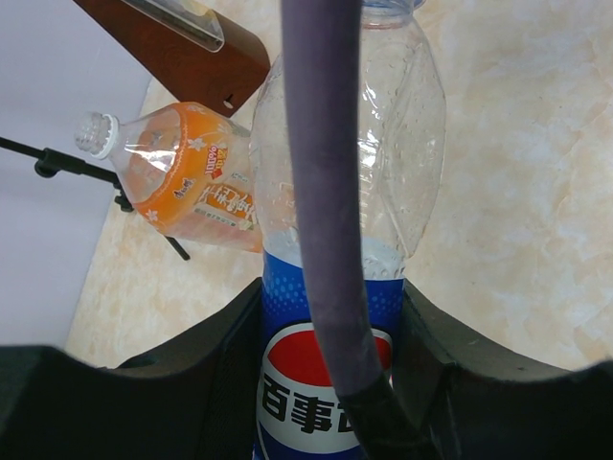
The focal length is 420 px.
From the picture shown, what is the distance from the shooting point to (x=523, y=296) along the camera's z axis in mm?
266

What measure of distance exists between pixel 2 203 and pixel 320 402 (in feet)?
2.113

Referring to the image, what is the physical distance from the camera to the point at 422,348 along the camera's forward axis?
0.277 ft

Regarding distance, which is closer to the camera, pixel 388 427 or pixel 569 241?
pixel 388 427

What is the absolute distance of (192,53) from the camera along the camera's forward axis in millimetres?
449

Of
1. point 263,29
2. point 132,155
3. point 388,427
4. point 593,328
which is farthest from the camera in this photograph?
point 263,29

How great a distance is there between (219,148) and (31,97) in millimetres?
442

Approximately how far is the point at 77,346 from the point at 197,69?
0.458 m

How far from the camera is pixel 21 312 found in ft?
2.040

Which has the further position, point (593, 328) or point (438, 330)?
point (593, 328)

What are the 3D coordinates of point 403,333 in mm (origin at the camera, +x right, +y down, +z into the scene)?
(24, 26, 102)

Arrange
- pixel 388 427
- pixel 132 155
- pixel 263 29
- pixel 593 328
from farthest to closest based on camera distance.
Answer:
pixel 263 29
pixel 132 155
pixel 593 328
pixel 388 427

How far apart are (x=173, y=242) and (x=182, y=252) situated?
1.6 cm

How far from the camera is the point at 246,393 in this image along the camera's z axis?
103 millimetres

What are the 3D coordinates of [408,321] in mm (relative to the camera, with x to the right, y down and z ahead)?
(25, 22, 99)

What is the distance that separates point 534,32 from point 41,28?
0.619 meters

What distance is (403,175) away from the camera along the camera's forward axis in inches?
4.09

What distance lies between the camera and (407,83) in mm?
106

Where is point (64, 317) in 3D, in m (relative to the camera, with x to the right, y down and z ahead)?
(-0.379, 0.138, 0.667)

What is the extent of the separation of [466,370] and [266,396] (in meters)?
0.064

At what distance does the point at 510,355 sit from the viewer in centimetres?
7.6

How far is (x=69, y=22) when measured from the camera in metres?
0.606
